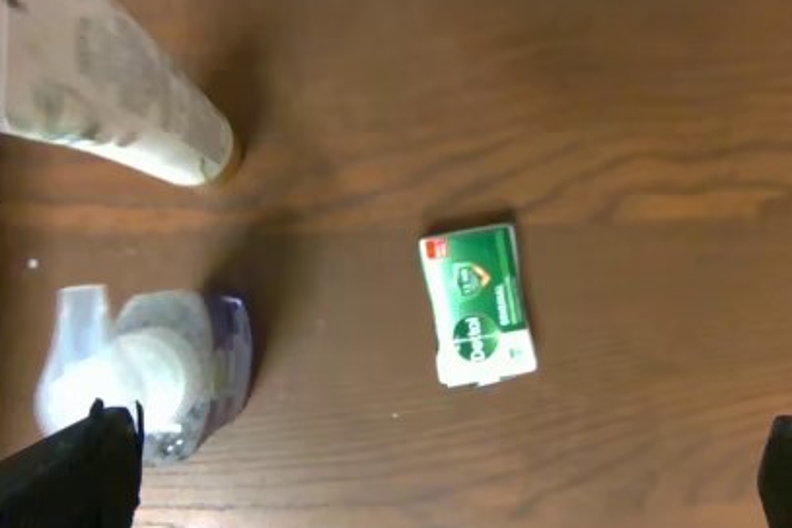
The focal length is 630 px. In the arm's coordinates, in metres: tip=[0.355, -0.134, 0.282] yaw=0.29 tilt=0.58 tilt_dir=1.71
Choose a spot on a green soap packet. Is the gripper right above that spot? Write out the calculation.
Green soap packet: pixel (485, 349)
Spot straight below the gripper: (402, 356)
Gap right in the image: about 0.046 m
Gap up in the image: about 0.005 m
Image right, in the arm's axes = (cos(yaw), sin(yaw)) = (cos(0.29), sin(0.29)) = (0.958, 0.286)
Image up, in the arm's axes = (-sin(yaw), cos(yaw)) = (-0.286, 0.958)
Move = gap right * image right + gap up * image up = 0.046 * (0.958, 0.286) + 0.005 * (-0.286, 0.958) = (0.043, 0.018) m
Goal = tip + move = (0.355, -0.134) + (0.043, 0.018) = (0.398, -0.116) m
Length of the move = sqrt(0.043^2 + 0.018^2) = 0.047 m
Lined up (within 0.02 m)? 0.047 >= 0.02, so no
